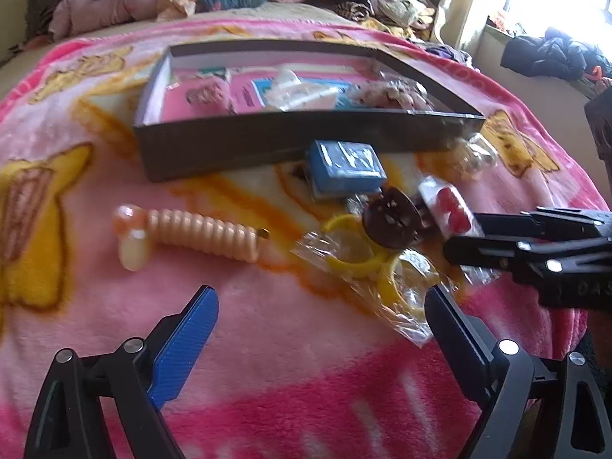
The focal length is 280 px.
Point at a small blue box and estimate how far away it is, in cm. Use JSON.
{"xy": [341, 167], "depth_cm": 15.5}
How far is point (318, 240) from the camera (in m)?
0.146
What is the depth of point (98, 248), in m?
0.113
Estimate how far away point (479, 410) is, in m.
0.096
